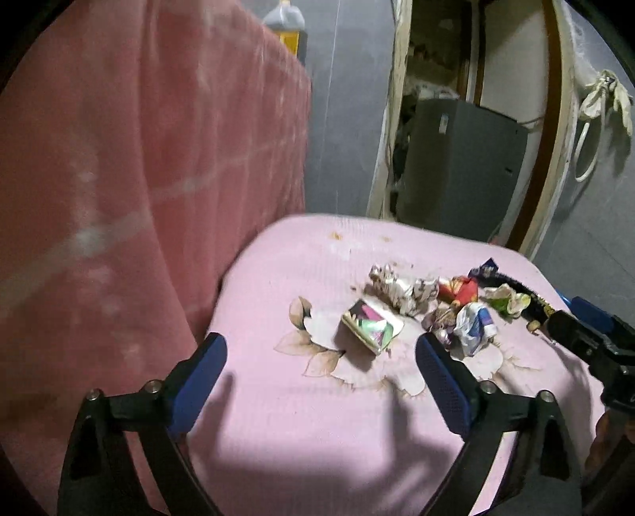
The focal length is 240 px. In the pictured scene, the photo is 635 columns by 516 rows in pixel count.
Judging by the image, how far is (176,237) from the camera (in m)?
0.127

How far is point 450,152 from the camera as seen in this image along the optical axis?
0.883 m

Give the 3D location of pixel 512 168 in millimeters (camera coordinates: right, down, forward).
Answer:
(1006, -514, 884)

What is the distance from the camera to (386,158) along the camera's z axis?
2.076 ft

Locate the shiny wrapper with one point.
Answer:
[372,326]

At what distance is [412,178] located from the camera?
1.291 m

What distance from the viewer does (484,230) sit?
1.093 metres

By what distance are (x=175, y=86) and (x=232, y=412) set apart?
177mm

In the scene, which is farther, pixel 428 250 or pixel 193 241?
pixel 428 250

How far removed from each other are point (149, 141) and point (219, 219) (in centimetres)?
11.3

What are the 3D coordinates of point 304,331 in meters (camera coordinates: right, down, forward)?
(-0.010, 0.046, 0.170)

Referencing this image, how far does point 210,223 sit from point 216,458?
16.0 centimetres

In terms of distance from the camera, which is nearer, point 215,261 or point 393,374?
point 393,374

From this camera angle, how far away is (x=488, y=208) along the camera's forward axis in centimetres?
102.1

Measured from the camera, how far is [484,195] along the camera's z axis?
98.4 centimetres

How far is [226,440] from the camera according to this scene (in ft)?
0.336

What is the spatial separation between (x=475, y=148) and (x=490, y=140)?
0.344ft

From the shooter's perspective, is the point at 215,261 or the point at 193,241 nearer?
the point at 193,241
